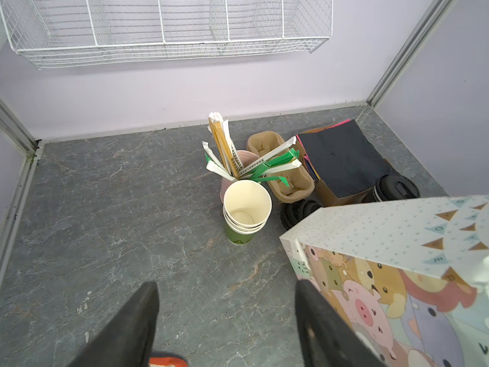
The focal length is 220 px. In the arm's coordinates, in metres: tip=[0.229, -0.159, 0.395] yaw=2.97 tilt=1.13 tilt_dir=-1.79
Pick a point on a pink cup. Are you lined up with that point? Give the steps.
Pink cup: pixel (247, 156)
Where the gripper would land, going straight down: (204, 337)
Error right in the image ≈ 0.085 m
Error up in the image ≈ 0.316 m
Image right, in the arm's axes = (cos(yaw), sin(yaw)) = (cos(2.97), sin(2.97)) = (-0.985, 0.171)
Image up, in the arm's axes = (-sin(yaw), cos(yaw)) = (-0.171, -0.985)
Move = error right × image right + error up × image up = 0.085 × (-0.985, 0.171) + 0.316 × (-0.171, -0.985) = (-0.138, -0.297) m
New position = tip + move = (0.229, -0.159) + (-0.138, -0.297) = (0.091, -0.456) m
Length of the move = √((-0.138)² + (-0.297)²) = 0.327 m
Lined up (within 0.02 m)? 0.327 ≥ 0.02, so no
